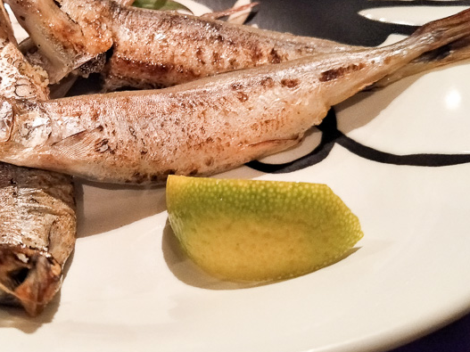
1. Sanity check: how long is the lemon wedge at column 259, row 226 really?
40 millimetres.
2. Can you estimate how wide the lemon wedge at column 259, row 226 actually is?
It measures about 21 millimetres.
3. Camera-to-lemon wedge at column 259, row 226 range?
About 177 millimetres.
